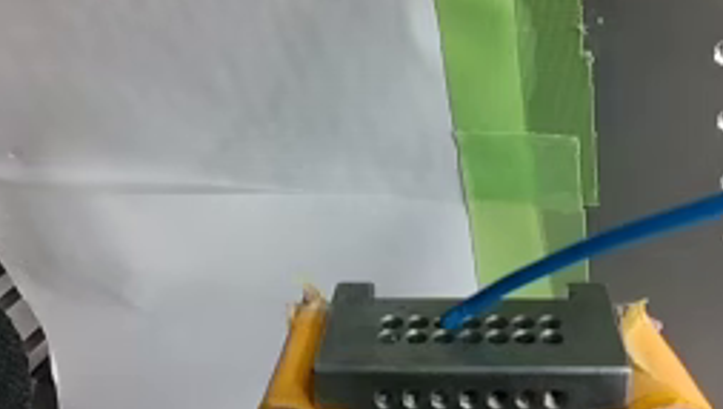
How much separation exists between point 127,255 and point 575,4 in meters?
0.242

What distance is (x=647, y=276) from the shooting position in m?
0.269

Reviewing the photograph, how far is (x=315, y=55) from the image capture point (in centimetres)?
27.6

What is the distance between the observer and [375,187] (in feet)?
0.967

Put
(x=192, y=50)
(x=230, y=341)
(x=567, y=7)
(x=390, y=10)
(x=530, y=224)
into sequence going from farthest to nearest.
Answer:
(x=230, y=341) → (x=192, y=50) → (x=530, y=224) → (x=390, y=10) → (x=567, y=7)

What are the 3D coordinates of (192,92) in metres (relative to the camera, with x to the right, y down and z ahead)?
(-0.059, -0.039, 0.314)

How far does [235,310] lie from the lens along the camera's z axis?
0.376 metres

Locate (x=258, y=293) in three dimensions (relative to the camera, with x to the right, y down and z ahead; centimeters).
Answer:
(-4.2, 3.7, 36.1)

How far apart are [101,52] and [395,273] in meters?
0.133

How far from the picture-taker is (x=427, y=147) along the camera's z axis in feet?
0.899

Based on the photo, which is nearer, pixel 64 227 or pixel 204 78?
pixel 204 78

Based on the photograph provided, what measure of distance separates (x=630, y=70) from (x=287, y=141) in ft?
0.407

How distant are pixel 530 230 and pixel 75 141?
7.66 inches

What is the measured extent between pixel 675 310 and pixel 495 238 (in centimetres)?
6.3

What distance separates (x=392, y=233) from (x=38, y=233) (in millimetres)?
195

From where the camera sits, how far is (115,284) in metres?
0.410

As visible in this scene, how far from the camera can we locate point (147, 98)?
32.8cm

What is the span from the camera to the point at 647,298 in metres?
0.275

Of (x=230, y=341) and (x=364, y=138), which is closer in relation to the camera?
(x=364, y=138)

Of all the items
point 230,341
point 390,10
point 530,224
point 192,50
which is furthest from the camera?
point 230,341

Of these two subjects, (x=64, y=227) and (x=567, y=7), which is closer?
(x=567, y=7)

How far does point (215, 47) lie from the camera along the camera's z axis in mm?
296

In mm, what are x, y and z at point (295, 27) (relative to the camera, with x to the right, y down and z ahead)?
(-20, -55, 273)
